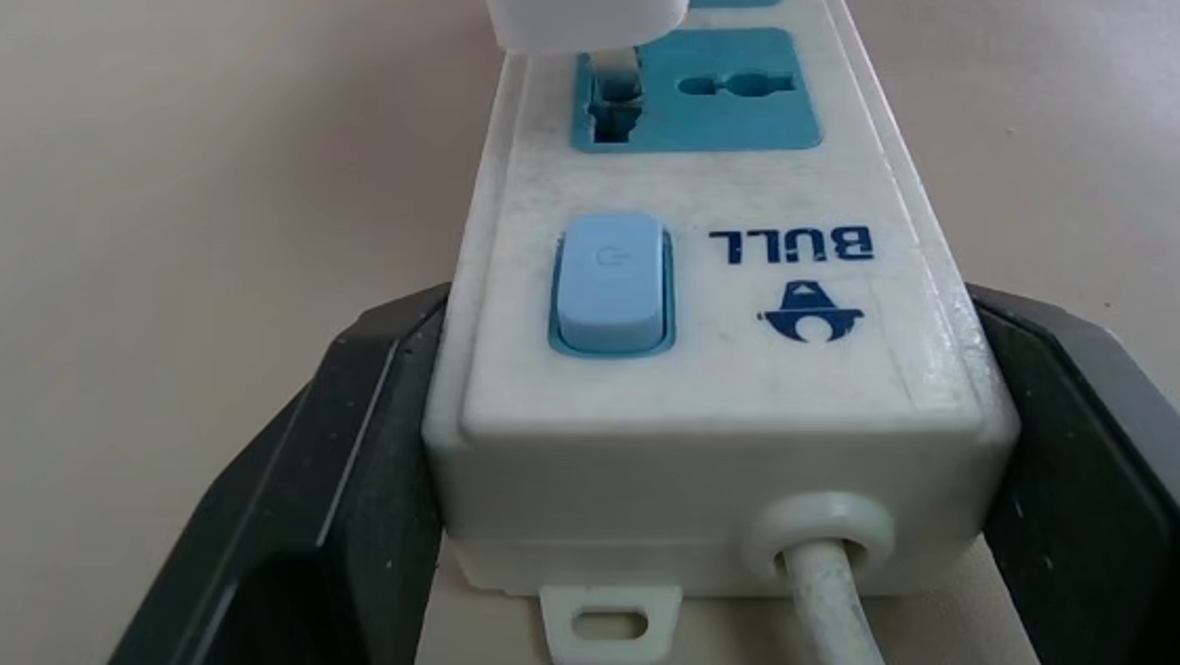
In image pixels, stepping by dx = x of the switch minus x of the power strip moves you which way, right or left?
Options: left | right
left
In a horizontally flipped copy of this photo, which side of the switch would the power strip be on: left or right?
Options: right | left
left
